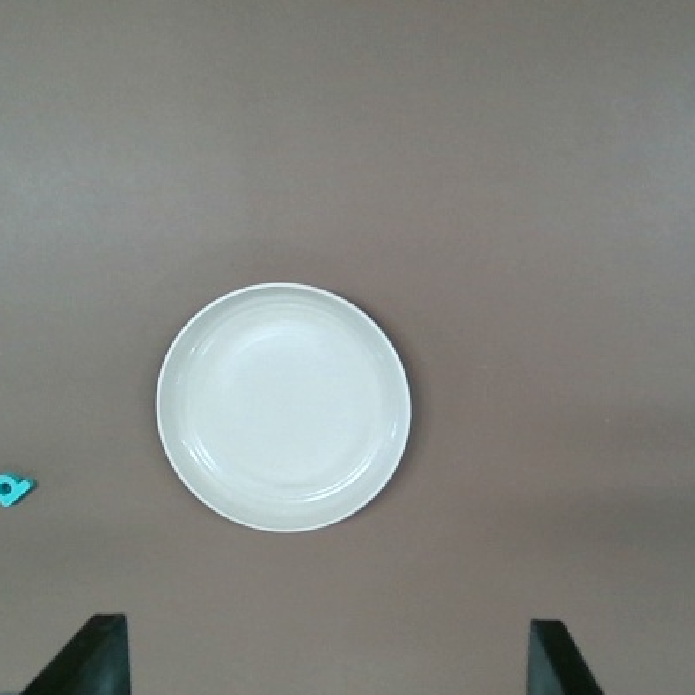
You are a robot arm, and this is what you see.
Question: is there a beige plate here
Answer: Yes.

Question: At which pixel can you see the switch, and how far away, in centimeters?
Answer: Switch not found.

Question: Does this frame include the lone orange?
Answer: No.

